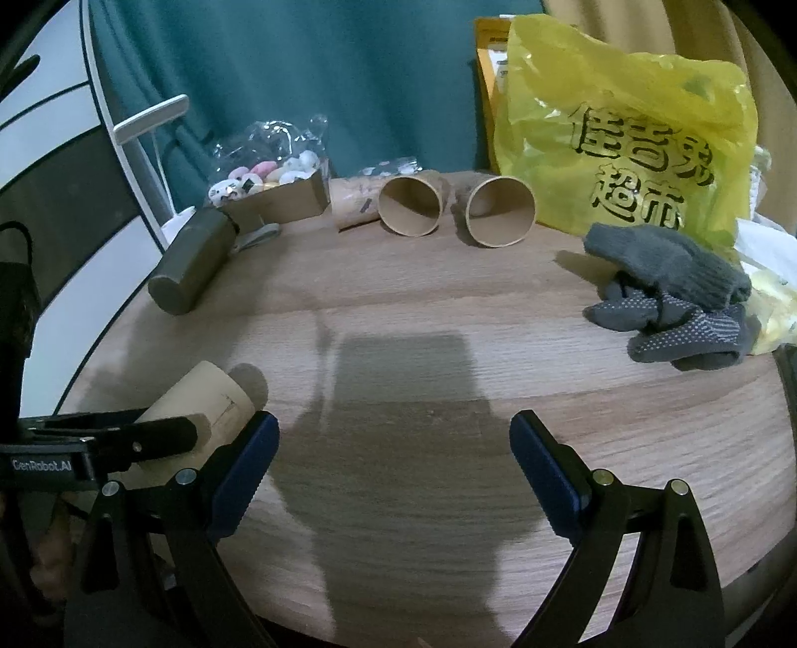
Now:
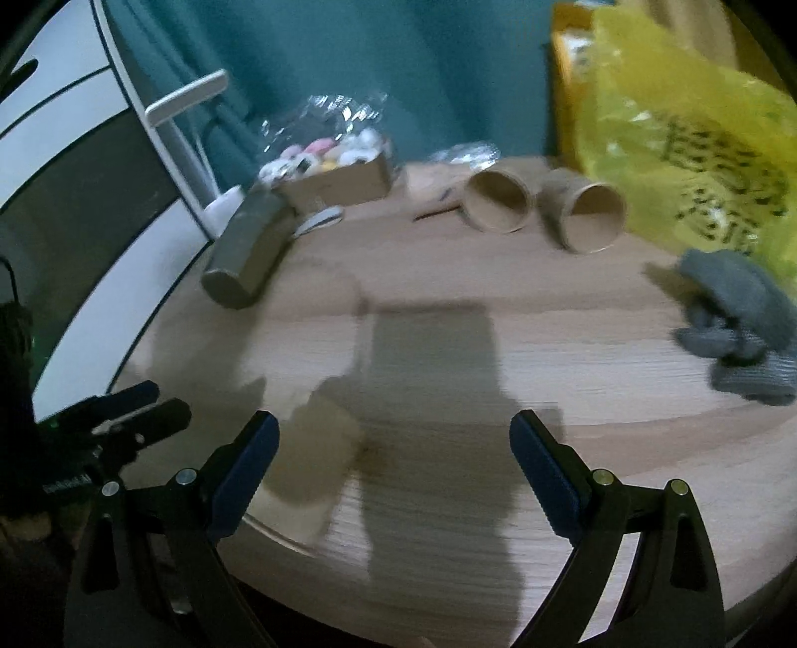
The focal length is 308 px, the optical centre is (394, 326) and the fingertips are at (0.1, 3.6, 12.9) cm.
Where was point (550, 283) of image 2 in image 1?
[464, 275]
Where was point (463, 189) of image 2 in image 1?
[378, 197]
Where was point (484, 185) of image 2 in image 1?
[397, 192]
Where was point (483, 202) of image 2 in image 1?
[398, 208]
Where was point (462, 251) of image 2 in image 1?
[381, 254]
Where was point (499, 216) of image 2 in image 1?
[414, 221]
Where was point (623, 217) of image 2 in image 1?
[534, 210]
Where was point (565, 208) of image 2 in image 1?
[468, 206]
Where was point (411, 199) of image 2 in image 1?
[334, 210]
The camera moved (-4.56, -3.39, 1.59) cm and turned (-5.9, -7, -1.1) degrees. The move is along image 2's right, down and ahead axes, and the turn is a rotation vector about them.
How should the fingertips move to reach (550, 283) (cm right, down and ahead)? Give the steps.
Same point in image 1: (464, 275)
Lens distortion: too large to triangulate
Depth by eye: about 23.5 cm
Right of the camera: about 13.2 cm
Down from the camera: about -3.6 cm
Offset = (right, down, depth) - fingertips = (13.2, -3.6, 23.5) - (0.1, 3.6, 12.9) = (13.1, -7.2, 10.6) cm
Between the fingers? no
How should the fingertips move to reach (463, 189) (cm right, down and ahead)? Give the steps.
Same point in image 1: (378, 197)
Lens distortion: too large to triangulate
Depth by eye: about 28.8 cm
Right of the camera: about 7.0 cm
Down from the camera: about -14.0 cm
Offset = (right, down, depth) - fingertips = (7.0, -14.0, 28.8) - (0.1, 3.6, 12.9) = (6.9, -17.6, 15.9) cm
Between the fingers? no
